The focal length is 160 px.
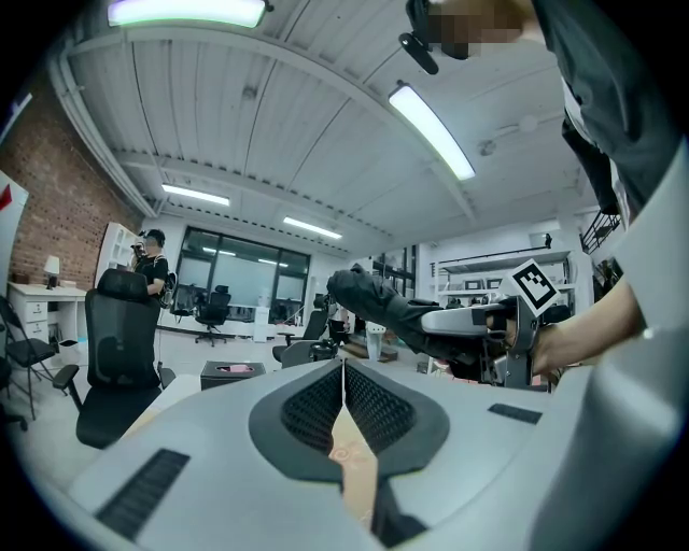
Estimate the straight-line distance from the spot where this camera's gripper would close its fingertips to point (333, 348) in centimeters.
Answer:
50.3

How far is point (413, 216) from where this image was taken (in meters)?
2.970

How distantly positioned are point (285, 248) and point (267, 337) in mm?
2534

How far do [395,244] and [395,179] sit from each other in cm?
220.9

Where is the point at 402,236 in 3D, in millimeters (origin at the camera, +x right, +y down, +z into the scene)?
(1493, -1041, 3898)

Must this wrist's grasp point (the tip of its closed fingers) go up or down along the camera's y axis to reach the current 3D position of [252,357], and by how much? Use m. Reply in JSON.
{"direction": "down", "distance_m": 1.435}

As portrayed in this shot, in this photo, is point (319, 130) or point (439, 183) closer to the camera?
point (319, 130)

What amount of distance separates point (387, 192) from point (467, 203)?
1.324 m

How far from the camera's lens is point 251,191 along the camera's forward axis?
2.205 meters

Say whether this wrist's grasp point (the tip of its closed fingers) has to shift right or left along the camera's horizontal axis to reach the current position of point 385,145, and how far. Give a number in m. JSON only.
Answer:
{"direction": "right", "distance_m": 0.493}

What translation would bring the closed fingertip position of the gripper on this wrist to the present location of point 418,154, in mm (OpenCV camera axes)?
(899, -1539, 1468)

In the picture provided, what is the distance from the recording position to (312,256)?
15.844 ft

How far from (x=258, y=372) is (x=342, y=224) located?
305.0 centimetres

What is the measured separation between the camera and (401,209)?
279.7 centimetres

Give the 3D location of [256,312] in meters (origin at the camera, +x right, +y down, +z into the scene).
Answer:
(-2.087, 0.858, 3.625)

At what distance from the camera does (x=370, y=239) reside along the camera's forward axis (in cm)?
420.4

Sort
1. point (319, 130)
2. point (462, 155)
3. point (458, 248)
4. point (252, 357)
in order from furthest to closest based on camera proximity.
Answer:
point (458, 248) → point (252, 357) → point (319, 130) → point (462, 155)

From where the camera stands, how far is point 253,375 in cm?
43.4

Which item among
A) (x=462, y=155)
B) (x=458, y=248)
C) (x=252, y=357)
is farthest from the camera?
(x=458, y=248)

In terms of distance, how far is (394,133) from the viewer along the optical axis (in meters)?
1.378

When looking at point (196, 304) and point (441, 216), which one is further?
point (196, 304)

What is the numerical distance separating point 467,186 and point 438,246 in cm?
683.1

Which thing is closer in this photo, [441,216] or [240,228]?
[441,216]

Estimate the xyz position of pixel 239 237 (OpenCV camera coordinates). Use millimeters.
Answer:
(-2809, -1092, 3920)

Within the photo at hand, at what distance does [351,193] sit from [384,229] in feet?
4.787

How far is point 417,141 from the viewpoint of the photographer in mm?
1251

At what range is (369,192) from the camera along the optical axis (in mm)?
2446
